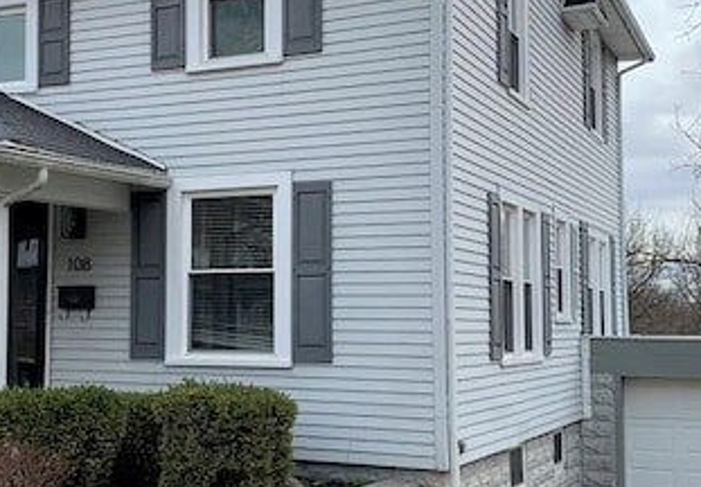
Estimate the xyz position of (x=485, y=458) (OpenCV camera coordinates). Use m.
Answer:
(1.15, 1.85, 10.25)

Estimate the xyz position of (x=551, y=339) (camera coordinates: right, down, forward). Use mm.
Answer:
(2153, 1028, 12870)

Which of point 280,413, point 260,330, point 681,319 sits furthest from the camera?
point 681,319

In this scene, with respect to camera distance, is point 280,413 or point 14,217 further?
point 14,217

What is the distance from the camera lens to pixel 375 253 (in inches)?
368

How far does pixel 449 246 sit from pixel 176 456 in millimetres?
2721

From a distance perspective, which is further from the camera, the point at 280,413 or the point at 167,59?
the point at 167,59

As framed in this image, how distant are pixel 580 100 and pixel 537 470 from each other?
5.27 m

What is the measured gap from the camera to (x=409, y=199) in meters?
9.23

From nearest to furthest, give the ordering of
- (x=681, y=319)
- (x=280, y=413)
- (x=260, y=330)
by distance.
(x=280, y=413) → (x=260, y=330) → (x=681, y=319)

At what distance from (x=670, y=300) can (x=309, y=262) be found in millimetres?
18551

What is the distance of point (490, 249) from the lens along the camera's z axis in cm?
1038

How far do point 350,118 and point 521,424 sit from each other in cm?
381

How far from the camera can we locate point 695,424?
44.5 feet

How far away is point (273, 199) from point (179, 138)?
106 cm

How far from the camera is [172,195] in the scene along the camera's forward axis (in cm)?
1000

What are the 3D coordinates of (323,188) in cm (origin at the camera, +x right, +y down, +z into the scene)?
(-23, -46, 948)

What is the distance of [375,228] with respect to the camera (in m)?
9.34

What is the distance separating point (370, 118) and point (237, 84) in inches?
49.8

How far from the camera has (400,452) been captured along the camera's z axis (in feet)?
30.0

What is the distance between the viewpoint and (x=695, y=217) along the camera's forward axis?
25892 mm

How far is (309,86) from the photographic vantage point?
9.58m

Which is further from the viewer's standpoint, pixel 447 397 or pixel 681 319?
pixel 681 319
